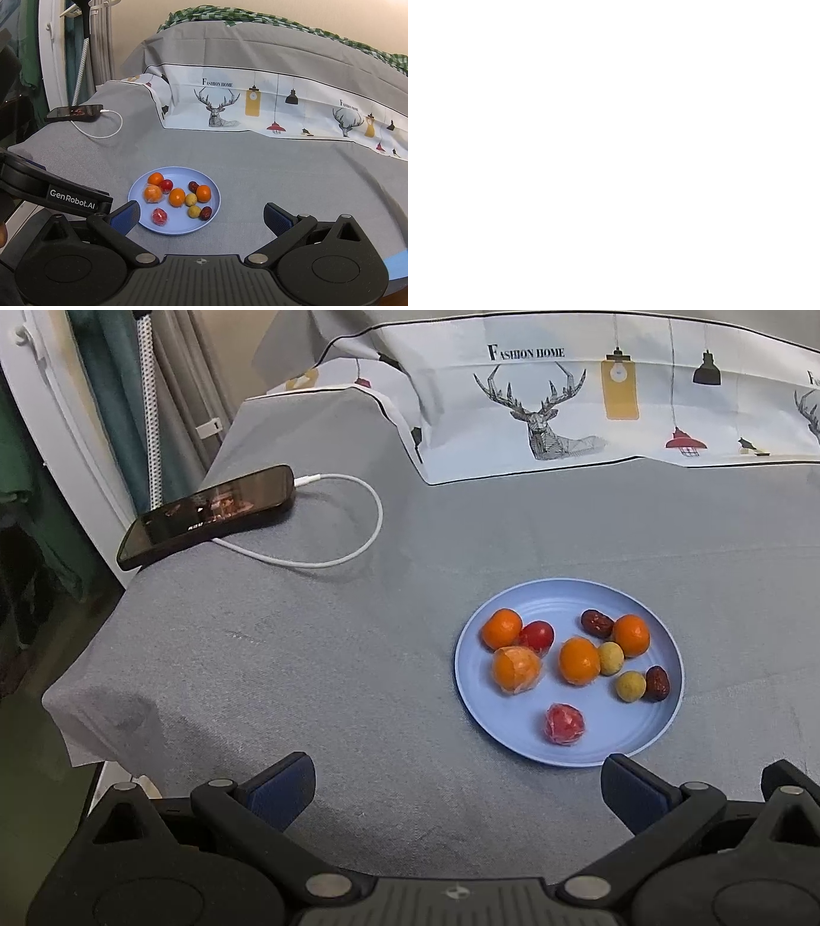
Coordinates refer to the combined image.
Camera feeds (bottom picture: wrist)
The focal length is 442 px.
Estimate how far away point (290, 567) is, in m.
0.296
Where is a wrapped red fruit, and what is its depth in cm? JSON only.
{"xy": [564, 724], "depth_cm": 32.0}
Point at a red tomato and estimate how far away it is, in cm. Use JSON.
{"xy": [537, 634], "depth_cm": 37.7}
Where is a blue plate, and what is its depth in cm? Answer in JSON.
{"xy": [660, 725], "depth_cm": 32.3}
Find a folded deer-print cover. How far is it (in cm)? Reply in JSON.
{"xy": [593, 409], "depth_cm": 63.8}
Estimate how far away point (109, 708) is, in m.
0.217
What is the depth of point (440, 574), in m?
0.459
